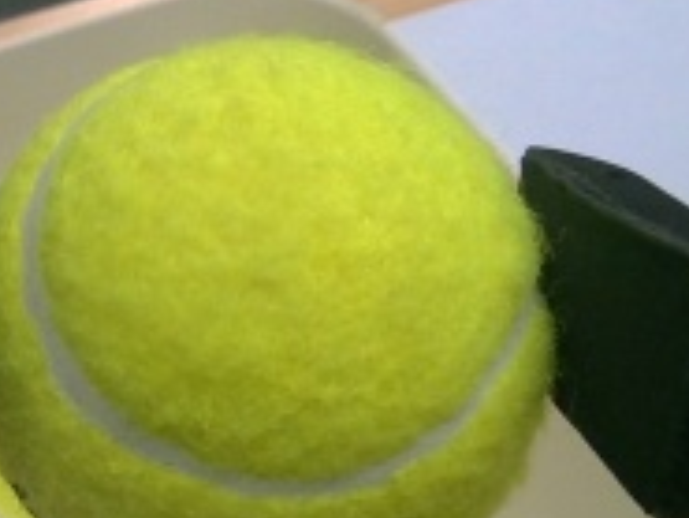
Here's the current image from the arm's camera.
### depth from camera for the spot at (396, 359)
8.4 centimeters

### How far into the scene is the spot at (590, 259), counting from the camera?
10.0 centimeters

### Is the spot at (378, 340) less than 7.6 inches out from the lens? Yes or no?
yes

